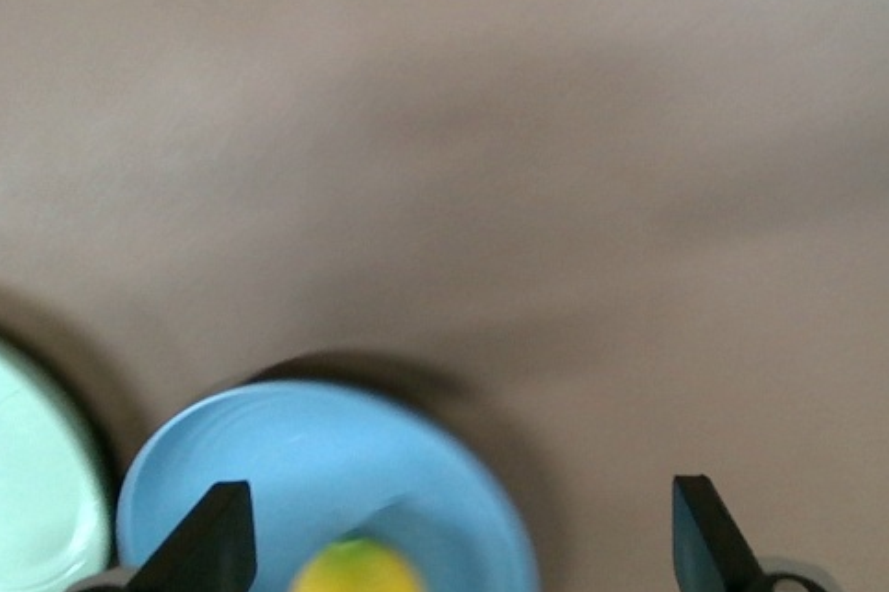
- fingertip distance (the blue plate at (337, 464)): 7.2 in
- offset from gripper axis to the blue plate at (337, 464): left 2.7 in, down 2.6 in
